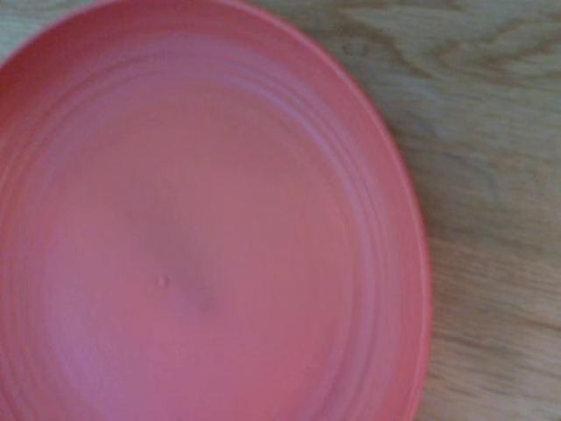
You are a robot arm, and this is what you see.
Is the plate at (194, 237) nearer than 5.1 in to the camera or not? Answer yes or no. no
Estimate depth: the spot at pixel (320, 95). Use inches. 7.8 in
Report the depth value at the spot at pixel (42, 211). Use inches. 9.6 in
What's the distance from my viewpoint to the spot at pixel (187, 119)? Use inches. 8.8 in
